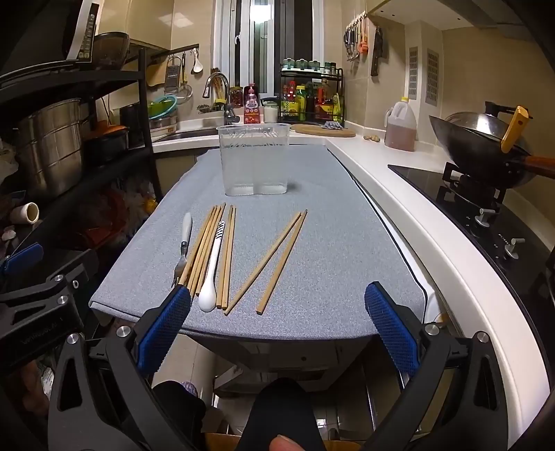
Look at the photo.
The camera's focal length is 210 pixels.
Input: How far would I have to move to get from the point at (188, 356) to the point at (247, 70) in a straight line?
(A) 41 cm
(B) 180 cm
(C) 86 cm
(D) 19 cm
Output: (B) 180 cm
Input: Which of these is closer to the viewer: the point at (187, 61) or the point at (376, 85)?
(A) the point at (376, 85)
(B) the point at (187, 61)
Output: (A) the point at (376, 85)
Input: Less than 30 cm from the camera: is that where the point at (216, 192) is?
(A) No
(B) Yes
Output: (A) No
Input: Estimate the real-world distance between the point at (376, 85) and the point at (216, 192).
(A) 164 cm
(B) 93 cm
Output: (B) 93 cm
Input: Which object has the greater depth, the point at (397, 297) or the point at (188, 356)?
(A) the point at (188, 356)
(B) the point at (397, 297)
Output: (A) the point at (188, 356)
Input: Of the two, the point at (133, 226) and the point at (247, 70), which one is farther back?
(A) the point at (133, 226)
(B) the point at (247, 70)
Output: (B) the point at (247, 70)
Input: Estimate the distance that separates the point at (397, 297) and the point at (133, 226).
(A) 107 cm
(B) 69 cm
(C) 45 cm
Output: (A) 107 cm
